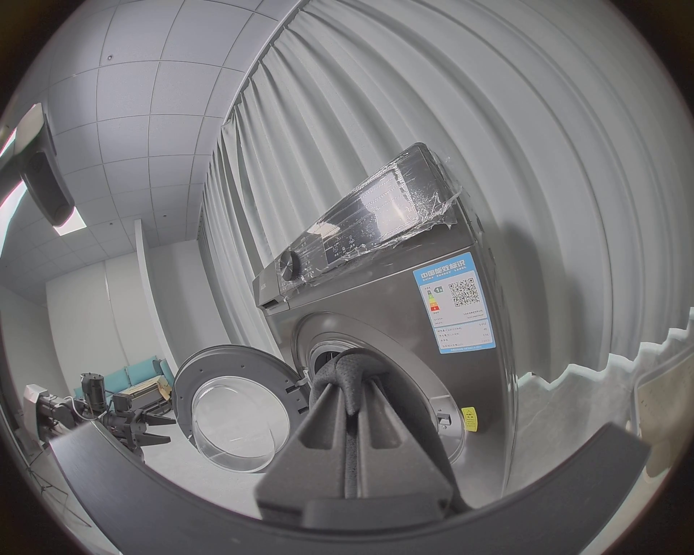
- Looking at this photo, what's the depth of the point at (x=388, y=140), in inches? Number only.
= 27
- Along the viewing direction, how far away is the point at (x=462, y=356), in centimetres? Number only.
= 19
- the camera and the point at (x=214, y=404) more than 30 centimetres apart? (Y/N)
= Y
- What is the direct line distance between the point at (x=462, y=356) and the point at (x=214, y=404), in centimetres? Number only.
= 62
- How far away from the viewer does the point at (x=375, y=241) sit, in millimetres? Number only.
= 218
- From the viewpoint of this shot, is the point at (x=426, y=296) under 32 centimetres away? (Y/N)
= Y
